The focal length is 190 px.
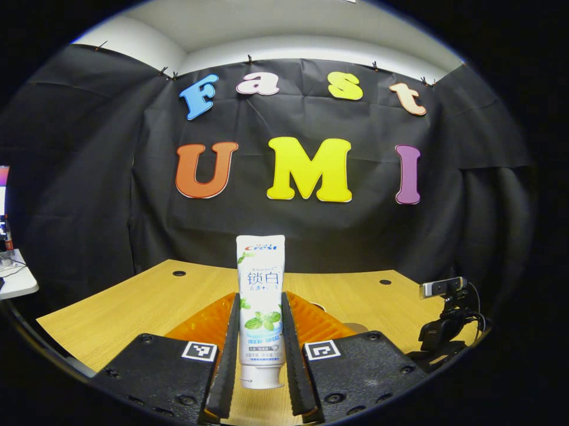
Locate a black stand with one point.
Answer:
(445,313)

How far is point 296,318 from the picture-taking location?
0.322 feet

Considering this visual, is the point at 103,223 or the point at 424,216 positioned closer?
the point at 103,223

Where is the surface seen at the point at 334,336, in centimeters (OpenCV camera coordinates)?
(2.8, 7.1, 7.6)

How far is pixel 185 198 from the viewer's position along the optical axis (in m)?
0.74

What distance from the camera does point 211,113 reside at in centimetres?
74.8

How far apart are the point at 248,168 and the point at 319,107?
1.544 feet

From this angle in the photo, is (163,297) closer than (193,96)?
Yes

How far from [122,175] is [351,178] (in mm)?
999

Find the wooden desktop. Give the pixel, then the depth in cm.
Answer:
(144, 302), 34.2 cm

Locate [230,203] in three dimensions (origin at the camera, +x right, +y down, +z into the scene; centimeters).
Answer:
(-21.9, -4.4, 75.5)

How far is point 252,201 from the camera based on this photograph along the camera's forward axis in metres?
0.76

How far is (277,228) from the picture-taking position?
757 mm

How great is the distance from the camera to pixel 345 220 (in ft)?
2.45

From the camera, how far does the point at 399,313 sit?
38.3 centimetres

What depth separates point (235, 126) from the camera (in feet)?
2.46

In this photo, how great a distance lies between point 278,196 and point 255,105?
508mm

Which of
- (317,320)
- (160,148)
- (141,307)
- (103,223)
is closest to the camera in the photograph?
(317,320)

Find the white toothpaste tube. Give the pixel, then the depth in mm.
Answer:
(260, 296), 110 mm

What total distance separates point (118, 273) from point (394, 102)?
1.71 m
